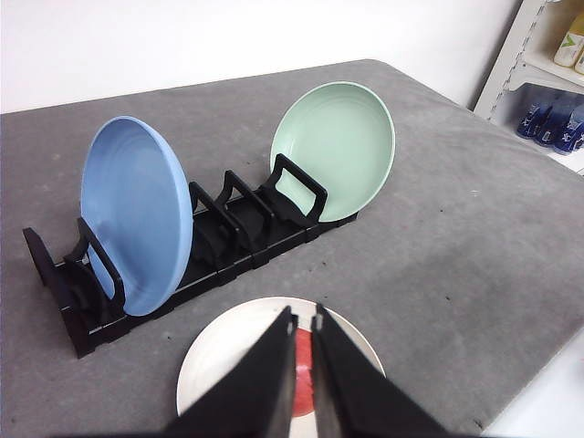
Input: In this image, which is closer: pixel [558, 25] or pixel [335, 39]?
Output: Pixel [335, 39].
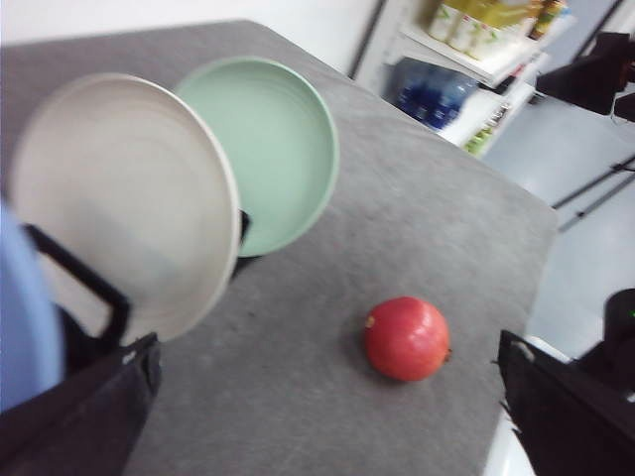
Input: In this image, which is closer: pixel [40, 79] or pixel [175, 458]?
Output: Pixel [175, 458].
